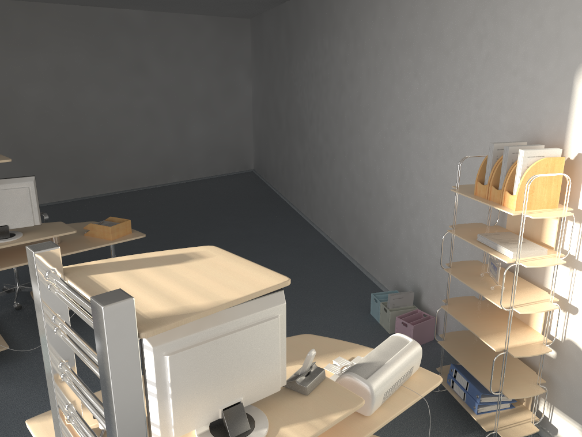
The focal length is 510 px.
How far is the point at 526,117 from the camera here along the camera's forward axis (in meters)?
2.92

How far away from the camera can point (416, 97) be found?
4.08m

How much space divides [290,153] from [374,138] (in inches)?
121

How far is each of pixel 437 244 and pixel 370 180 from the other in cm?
129

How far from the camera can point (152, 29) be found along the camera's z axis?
8.66 metres

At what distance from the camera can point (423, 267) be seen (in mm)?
4198

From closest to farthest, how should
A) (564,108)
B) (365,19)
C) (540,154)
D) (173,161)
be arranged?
1. (540,154)
2. (564,108)
3. (365,19)
4. (173,161)

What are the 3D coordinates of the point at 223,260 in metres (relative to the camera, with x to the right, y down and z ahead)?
(-0.21, 0.13, 1.61)

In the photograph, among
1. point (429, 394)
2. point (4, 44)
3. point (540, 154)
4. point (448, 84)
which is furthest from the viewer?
point (4, 44)

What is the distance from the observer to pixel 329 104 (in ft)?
19.8

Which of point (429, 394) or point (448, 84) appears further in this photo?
point (448, 84)

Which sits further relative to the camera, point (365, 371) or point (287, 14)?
point (287, 14)

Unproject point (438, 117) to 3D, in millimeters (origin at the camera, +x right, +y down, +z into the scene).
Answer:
(1100, -752, 3800)

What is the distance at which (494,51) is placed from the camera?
10.3 feet

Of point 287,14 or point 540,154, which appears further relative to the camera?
point 287,14

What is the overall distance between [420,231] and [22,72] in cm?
636

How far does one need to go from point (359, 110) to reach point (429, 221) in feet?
5.40

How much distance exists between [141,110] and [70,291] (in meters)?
8.01

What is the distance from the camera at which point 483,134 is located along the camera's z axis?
3.31 metres

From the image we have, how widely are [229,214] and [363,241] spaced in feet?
9.10

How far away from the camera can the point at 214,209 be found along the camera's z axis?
779 cm

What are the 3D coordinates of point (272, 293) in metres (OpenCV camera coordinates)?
(-0.06, 0.26, 1.77)

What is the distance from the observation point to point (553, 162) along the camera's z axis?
249 centimetres
